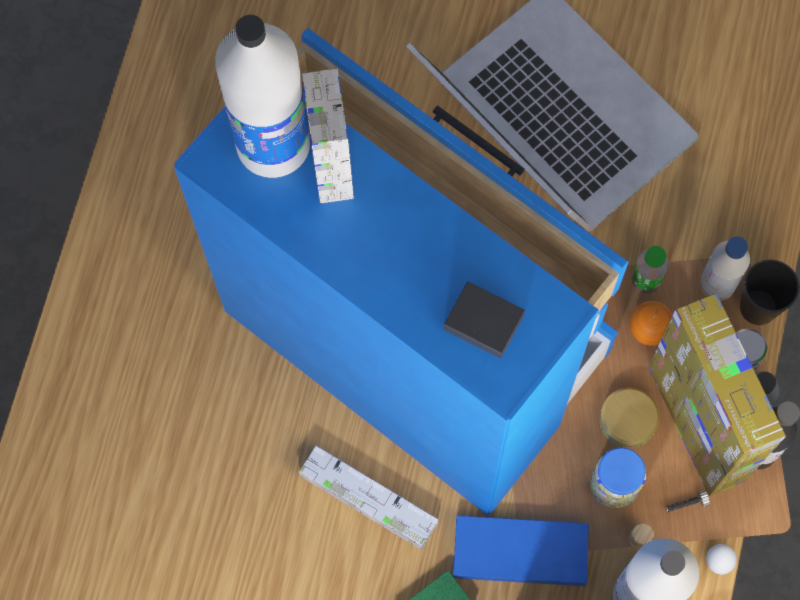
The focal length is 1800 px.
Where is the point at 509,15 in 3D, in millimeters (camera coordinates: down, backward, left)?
(-448, -2832, -173)

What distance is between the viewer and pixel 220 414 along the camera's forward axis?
264.6 centimetres

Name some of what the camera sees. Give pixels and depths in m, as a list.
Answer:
- can (629, 418): 2.603 m
- box (484, 319): 2.044 m

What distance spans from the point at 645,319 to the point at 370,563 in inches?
21.00

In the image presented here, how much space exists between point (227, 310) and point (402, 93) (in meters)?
0.443

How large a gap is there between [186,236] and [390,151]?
57.6 cm

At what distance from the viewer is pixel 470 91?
9.127 feet

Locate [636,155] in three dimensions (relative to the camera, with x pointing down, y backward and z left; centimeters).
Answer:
(-22.1, -274.7, -36.2)

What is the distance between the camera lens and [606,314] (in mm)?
2686

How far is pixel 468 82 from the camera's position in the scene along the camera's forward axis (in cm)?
278.6

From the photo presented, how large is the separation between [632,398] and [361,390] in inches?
16.38

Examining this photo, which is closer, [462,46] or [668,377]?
[668,377]

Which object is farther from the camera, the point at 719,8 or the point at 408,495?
the point at 719,8

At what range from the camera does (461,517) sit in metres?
2.568

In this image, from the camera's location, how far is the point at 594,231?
8.941 ft

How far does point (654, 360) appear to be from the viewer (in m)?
2.609

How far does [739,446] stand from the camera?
7.655 ft
